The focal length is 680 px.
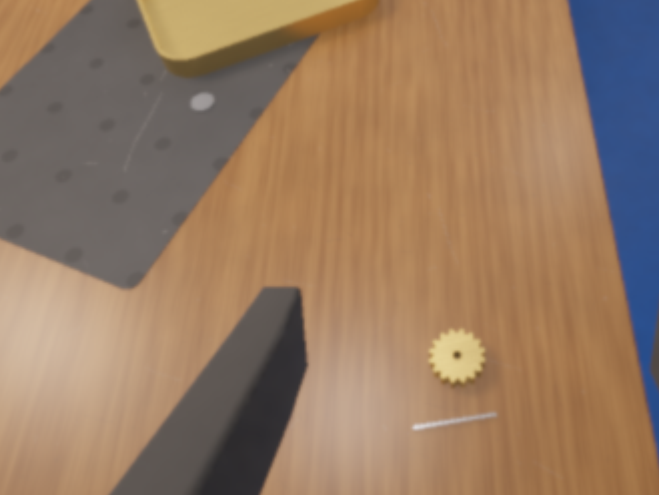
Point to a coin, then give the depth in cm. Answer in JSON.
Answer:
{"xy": [203, 103], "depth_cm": 61.6}

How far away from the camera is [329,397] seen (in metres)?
0.459

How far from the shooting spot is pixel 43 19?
2.348 feet

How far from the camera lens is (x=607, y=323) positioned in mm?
449

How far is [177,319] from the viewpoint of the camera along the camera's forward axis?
0.510m

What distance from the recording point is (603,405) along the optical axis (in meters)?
0.422

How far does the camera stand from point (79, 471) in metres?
0.465

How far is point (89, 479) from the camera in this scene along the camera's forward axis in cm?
46.1

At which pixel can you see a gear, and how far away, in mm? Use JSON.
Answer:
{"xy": [449, 361], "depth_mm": 443}
